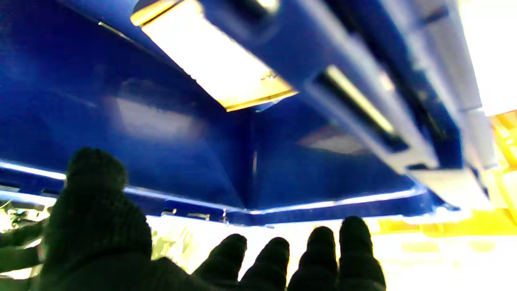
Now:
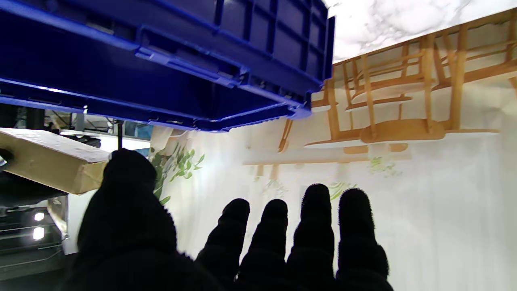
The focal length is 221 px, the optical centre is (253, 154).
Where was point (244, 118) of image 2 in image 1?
[306, 214]
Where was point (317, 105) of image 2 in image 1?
hidden
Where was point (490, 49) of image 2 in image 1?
out of view
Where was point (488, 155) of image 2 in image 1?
out of view
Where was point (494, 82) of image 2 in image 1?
out of view
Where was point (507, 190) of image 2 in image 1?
out of view
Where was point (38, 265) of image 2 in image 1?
out of view
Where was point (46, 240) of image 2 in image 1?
out of view
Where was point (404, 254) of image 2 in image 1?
out of view
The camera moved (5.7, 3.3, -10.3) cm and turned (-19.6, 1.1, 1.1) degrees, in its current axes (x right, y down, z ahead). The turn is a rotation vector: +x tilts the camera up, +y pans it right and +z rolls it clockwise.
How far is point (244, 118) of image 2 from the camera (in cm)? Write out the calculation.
Match in image 1: (306, 214)
Lens distortion: small
Corrected for the turn = (306, 214) rotated by (19.6, -1.1, -1.1) degrees = (300, 136)
Disparity in x = 300 - 244 = 56 px
Pixels from centre = 300 - 253 = 47 px
Depth = (focal length * move right - pixels from centre * move ahead) / disparity = (221 * 5.7 - 47 * (-10.3)) / 56 = (1259.7 - (-484.1)) / 56 = 1743.8 / 56 = 31.1 cm
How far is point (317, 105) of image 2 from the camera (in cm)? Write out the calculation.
Match in image 1: hidden, so can't triangulate
Depth: about 69.1 cm
